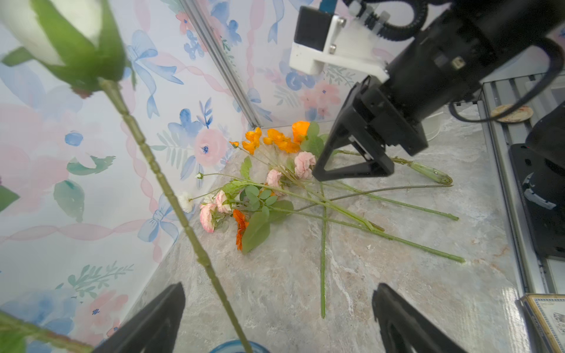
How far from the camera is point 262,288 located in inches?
15.75

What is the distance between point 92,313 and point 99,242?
15.5 centimetres

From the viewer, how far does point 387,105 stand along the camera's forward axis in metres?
0.155

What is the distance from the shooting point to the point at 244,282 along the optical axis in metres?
0.423

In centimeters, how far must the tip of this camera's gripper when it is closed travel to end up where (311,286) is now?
30.6

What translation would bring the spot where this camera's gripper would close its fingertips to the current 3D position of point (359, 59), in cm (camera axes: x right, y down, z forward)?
(7.2, -15.0, 7.9)

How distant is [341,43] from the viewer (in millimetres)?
174

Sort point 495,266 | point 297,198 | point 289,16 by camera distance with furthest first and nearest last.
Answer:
point 289,16, point 297,198, point 495,266

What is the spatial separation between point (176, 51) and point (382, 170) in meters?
0.686

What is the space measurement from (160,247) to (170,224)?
65 mm

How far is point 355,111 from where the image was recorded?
0.166 metres

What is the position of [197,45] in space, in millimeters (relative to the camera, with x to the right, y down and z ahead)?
(-267, -423, 660)

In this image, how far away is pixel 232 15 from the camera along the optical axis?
0.601 m

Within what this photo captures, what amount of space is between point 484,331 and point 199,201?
692mm

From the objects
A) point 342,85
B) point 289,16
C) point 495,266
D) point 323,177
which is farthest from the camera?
point 342,85

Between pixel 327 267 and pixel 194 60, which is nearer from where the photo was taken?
pixel 327 267

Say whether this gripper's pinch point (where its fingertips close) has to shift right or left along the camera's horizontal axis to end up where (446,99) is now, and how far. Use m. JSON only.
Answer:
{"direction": "right", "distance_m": 0.137}

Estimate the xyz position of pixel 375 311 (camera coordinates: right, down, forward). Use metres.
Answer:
(0.046, 0.058, 0.093)

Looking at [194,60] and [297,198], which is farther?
[194,60]

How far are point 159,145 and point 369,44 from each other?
1.933 ft

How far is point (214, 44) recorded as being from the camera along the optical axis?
676 mm

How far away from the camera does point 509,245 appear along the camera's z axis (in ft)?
0.945

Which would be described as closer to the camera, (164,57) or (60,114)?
(60,114)

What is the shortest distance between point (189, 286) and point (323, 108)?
0.653m

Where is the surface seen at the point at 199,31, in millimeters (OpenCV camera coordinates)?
(-259, -459, 651)

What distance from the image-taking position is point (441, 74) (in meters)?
0.149

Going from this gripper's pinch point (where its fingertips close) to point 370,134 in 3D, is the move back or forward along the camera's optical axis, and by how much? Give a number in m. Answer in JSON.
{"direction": "forward", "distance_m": 0.079}
